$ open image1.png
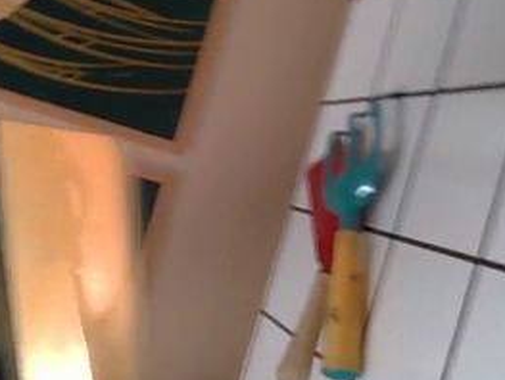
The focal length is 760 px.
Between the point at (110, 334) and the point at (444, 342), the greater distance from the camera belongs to the point at (444, 342).
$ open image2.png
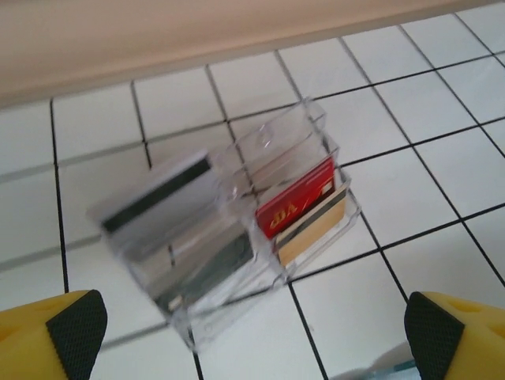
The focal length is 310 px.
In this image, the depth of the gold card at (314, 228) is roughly 11.6 in.
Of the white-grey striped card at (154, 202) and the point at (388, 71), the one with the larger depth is the point at (388, 71).
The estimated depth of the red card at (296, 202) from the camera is 10.5 in.
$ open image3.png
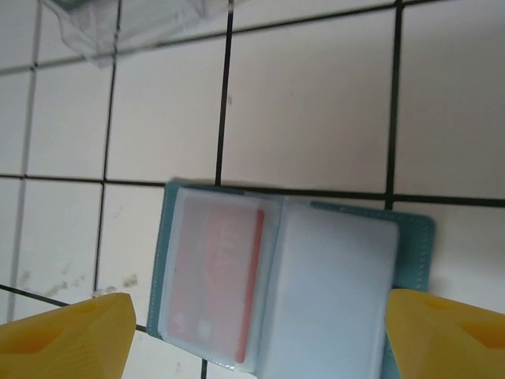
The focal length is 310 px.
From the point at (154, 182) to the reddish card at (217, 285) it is 3.4 in.
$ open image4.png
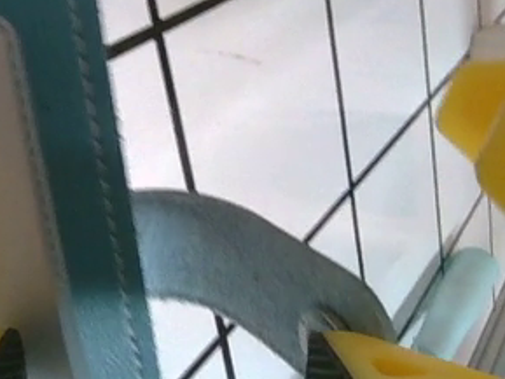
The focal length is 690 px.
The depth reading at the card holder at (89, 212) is 3.3 in.
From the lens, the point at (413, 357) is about 3.4 in away.
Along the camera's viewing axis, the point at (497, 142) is 3.9 in out.
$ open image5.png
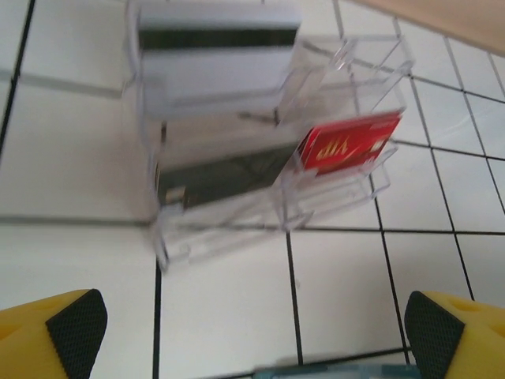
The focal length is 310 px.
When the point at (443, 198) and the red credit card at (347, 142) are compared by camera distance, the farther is the point at (443, 198).
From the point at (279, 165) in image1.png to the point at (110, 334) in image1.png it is 26.4 in.
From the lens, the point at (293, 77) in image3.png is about 7.1 in away.
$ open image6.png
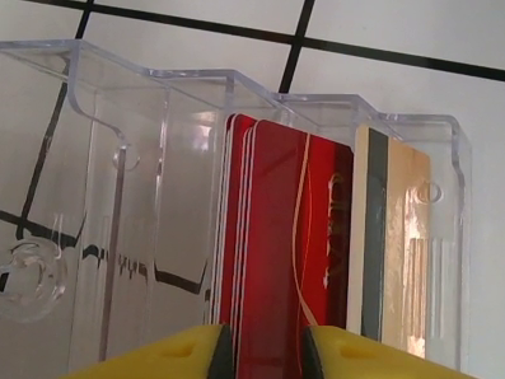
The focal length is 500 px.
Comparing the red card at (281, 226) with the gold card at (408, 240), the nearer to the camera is the red card.
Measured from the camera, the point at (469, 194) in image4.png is 17.6 in away.
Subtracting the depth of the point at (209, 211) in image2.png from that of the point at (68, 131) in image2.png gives 4.3 in.
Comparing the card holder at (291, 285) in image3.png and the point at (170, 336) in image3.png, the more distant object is the point at (170, 336) in image3.png.
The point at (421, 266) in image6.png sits 6.0 in from the camera.
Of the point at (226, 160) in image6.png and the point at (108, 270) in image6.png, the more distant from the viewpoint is the point at (108, 270) in image6.png.
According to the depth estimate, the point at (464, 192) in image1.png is 17.7 in from the camera.
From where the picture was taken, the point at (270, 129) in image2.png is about 14.7 in away.
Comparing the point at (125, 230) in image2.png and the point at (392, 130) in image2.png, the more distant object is the point at (392, 130) in image2.png.
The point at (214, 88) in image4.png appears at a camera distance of 8.0 in.
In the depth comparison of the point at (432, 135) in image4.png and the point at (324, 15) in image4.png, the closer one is the point at (324, 15) in image4.png.
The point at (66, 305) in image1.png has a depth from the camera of 3.8 in.
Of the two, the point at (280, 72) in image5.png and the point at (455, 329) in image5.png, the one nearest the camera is the point at (455, 329) in image5.png.
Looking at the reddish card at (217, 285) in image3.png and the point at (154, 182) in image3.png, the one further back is the point at (154, 182) in image3.png.
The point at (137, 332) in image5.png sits 7.4 in from the camera.
